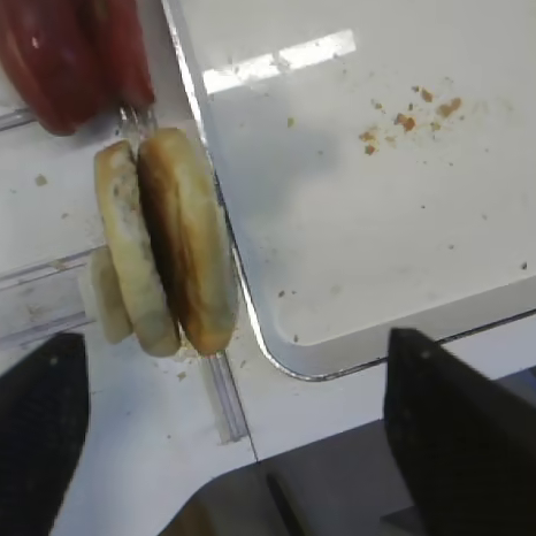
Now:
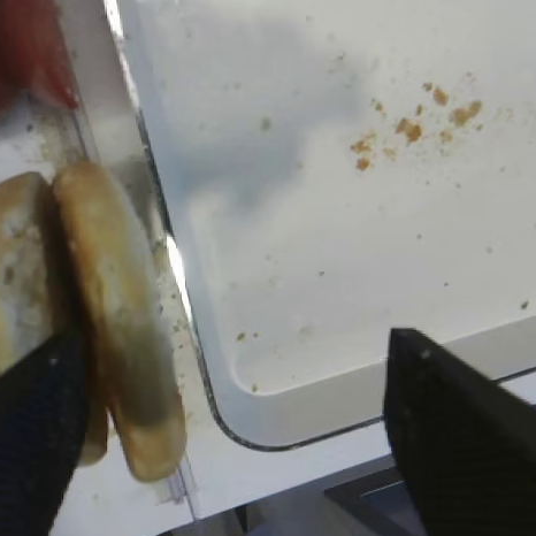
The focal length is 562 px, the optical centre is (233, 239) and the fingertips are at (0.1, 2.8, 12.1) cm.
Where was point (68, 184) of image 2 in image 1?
[151, 139]
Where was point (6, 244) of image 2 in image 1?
[114, 172]
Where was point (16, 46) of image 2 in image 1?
[117, 55]
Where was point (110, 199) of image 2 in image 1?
[182, 136]
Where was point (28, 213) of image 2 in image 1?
[127, 155]
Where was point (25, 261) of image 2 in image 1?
[127, 183]
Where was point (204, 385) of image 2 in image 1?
[255, 331]
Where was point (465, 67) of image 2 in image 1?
[444, 72]
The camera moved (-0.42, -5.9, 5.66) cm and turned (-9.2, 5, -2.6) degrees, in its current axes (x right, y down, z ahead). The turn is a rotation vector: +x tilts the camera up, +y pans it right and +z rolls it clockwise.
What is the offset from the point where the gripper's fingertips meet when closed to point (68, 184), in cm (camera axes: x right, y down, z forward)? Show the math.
Same point in image 1: (151, 139)
Lens distortion: small
Corrected for the turn = (151, 139) rotated by (9.2, -5, 2.6) degrees = (102, 35)
Disparity in y = 35 - 184 = -149 px
Pixels from centre = 35 - 239 = -204 px
Depth = (focal length * move down - pixels from centre * move ahead) / disparity = (562 * (-5.9) - (-204) * 5.66) / (-149) = (-3315.8 - (-1154.64)) / (-149) = -2161.16 / (-149) = 14.5 cm
Right of the camera = (x - centre x) * depth / focal length = (68 - 233) * 14.5 / 562 = -4.3 cm
Down from the camera = (y - centre y) * depth / focal length = (184 - 239) * 14.5 / 562 = -1.4 cm
Offset = (right, down, depth) - fingertips = (-4.3, -1.4, 14.5) - (0.1, 2.8, 12.1) = (-4.4, -4.2, 2.4) cm
Would closing now pinch that exact spot? no
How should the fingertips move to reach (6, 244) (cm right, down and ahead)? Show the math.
Same point in image 1: (114, 172)
Lens distortion: small
Corrected for the turn = (114, 172) rotated by (9.2, -5, 2.6) degrees = (62, 68)
Disparity in y = 68 - 244 = -176 px
Pixels from centre = 68 - 239 = -171 px
Depth = (focal length * move down - pixels from centre * move ahead) / disparity = (562 * (-5.9) - (-171) * 5.66) / (-176) = (-3315.8 - (-967.86)) / (-176) = -2347.94 / (-176) = 13.3 cm
Right of the camera = (x - centre x) * depth / focal length = (6 - 233) * 13.3 / 562 = -5.4 cm
Down from the camera = (y - centre y) * depth / focal length = (244 - 239) * 13.3 / 562 = 0.1 cm
Offset = (right, down, depth) - fingertips = (-5.4, 0.1, 13.3) - (0.1, 2.8, 12.1) = (-5.5, -2.7, 1.2) cm
Would closing now pinch that exact spot? no
